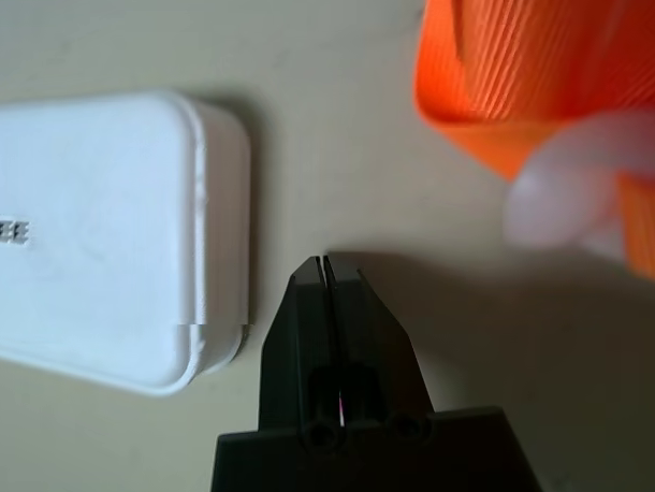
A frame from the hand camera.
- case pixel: 106,232
